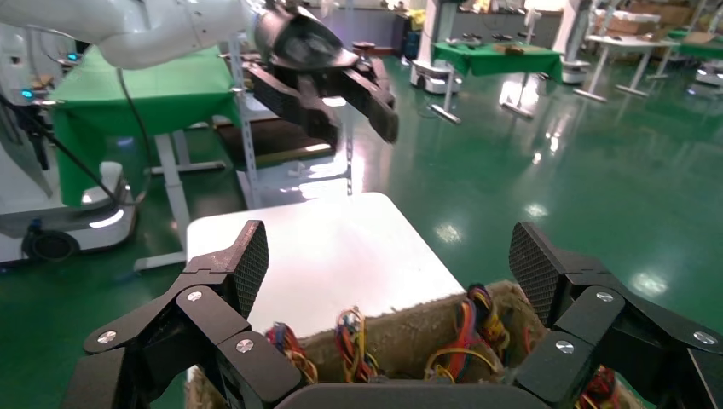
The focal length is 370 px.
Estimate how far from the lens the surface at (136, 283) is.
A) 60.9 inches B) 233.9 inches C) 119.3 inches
A
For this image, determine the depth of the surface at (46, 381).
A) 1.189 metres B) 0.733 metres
A
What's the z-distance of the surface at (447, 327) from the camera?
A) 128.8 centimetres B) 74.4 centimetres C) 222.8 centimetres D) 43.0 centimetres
D
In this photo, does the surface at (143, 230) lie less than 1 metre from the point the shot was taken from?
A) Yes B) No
B
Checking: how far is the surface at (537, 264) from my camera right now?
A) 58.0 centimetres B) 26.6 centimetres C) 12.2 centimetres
C
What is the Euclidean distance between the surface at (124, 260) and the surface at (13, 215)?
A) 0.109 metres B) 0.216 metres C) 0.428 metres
C
